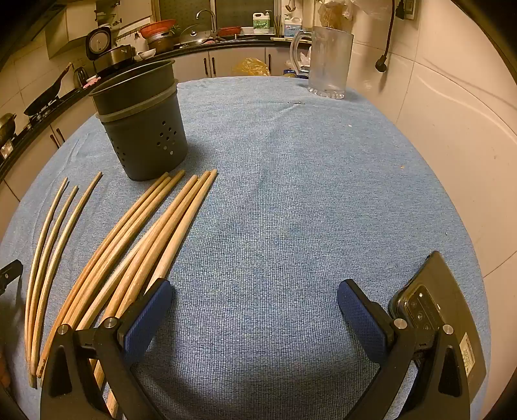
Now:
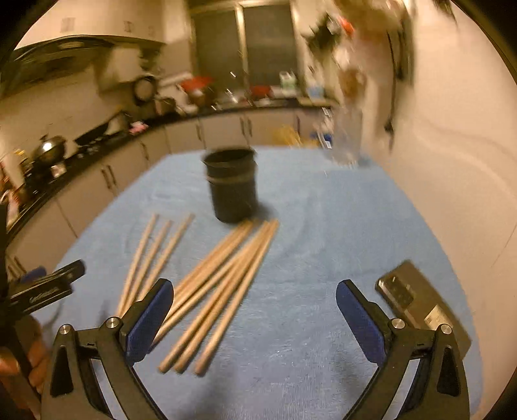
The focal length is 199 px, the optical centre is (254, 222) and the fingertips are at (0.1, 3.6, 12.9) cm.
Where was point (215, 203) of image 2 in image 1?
[118, 153]
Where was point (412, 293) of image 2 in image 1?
[443, 317]
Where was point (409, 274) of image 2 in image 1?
[440, 283]
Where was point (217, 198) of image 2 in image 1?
[119, 146]
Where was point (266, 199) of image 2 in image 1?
[205, 136]
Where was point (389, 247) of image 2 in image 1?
[396, 219]
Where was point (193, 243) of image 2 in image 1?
[90, 221]
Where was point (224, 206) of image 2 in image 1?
[131, 156]
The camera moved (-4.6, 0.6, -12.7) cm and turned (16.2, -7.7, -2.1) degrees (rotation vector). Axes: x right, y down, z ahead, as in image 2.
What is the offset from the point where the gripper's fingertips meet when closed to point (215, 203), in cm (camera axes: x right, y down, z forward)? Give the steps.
Match in image 1: (118, 153)
Lens distortion: too large to triangulate
Estimated depth ≈ 31.1 cm
Right of the camera ≈ -6.2 cm
Down from the camera ≈ -3.1 cm
Offset = (right, down, depth) - fingertips = (-6.2, -3.1, 31.1) - (0.1, 3.6, 12.9) = (-6.3, -6.7, 18.2) cm
Between the fingers? no
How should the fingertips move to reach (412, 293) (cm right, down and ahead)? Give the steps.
Match in image 1: (443, 317)
Lens distortion: too large to triangulate
Estimated depth ≈ 16.3 cm
Right of the camera ≈ 18.1 cm
Down from the camera ≈ 8.1 cm
Offset = (right, down, depth) - fingertips = (18.1, 8.1, 16.3) - (0.1, 3.6, 12.9) = (18.0, 4.5, 3.4) cm
Between the fingers? no
